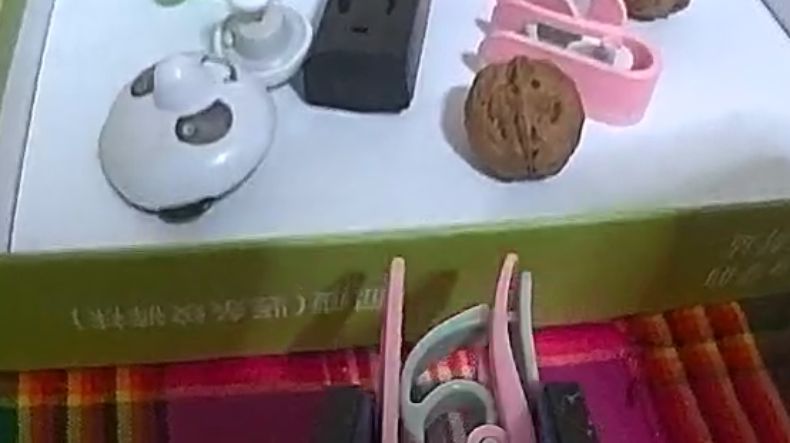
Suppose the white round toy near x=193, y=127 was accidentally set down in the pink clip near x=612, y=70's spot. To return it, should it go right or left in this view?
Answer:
left
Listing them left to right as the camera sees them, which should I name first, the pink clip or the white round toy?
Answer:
the white round toy
